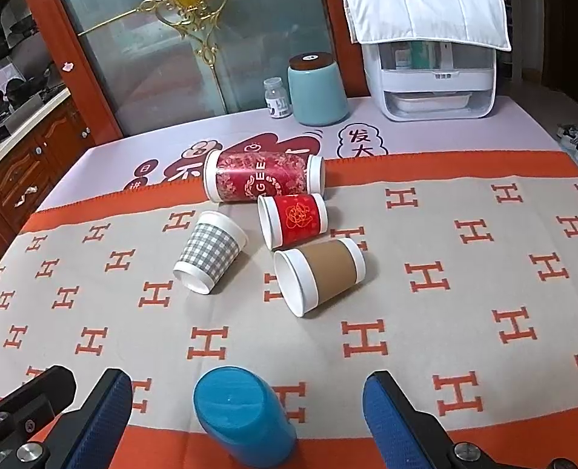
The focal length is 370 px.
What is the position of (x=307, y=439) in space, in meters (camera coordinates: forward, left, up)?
(0.304, -0.021, -0.185)

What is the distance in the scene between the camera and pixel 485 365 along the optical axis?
1.056 feet

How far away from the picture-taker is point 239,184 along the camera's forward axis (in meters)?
0.534

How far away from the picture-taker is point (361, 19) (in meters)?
0.553

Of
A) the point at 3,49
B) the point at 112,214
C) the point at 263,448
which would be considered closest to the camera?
the point at 263,448

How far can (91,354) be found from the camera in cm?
41.1

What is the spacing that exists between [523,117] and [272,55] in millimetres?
586

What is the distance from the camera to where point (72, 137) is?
1836 mm

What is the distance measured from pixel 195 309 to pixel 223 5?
0.683 m

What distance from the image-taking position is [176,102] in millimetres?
907

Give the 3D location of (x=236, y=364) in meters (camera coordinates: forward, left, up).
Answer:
(0.374, 0.054, -0.137)

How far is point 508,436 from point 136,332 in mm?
438

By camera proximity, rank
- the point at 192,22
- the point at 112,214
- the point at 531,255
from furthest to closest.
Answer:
the point at 192,22
the point at 112,214
the point at 531,255

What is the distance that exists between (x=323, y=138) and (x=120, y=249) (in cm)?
41.7

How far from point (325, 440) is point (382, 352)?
10.8 centimetres

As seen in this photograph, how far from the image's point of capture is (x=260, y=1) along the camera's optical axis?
2.381 ft

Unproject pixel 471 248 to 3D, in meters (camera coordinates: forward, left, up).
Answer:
(0.435, -0.233, -0.011)

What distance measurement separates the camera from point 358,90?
2.686 feet

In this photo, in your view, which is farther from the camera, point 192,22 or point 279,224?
point 192,22

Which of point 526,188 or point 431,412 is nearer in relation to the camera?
point 431,412

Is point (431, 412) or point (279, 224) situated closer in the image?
point (431, 412)

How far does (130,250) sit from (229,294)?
8.34 inches

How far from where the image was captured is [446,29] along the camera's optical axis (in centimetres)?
53.3
